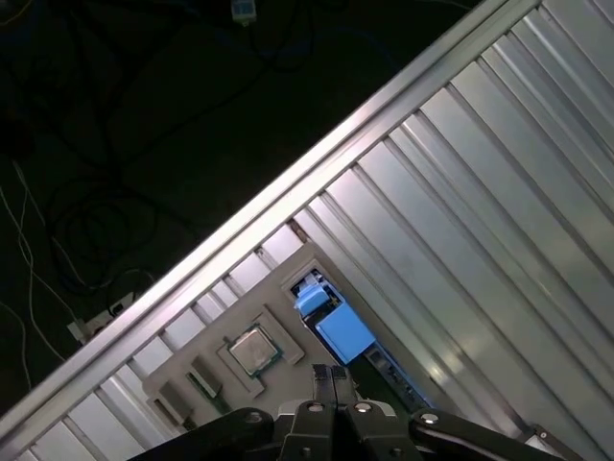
the disk near (x=332, y=321)-point (x=399, y=170) closer to camera ... disk near (x=332, y=321)
point (x=264, y=444)-point (x=153, y=115) closer to camera ... point (x=264, y=444)
camera depth of point (x=16, y=385) (centimetres) ... 117.1
camera depth of point (x=157, y=245) (centimetres) ... 117.3
